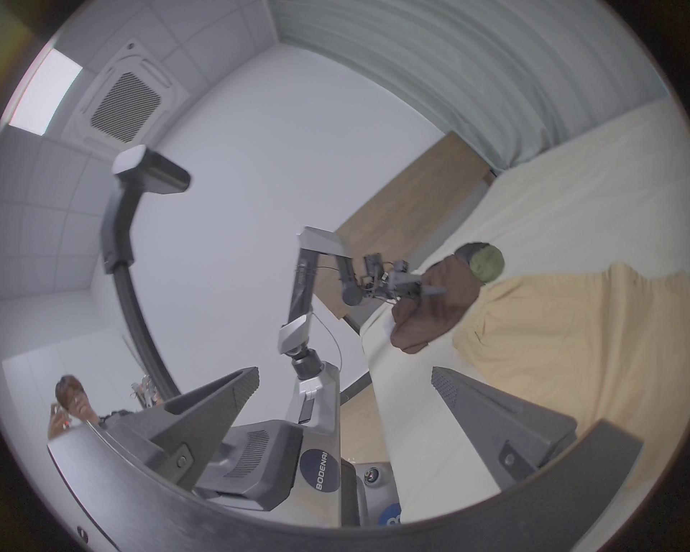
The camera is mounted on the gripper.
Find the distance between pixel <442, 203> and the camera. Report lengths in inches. Its depth is about 40.6 in.
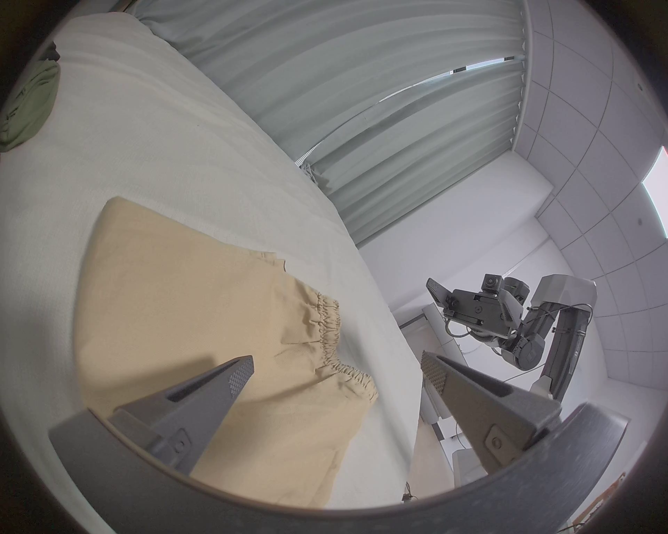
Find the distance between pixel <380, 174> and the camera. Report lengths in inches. Its depth is about 57.3 in.
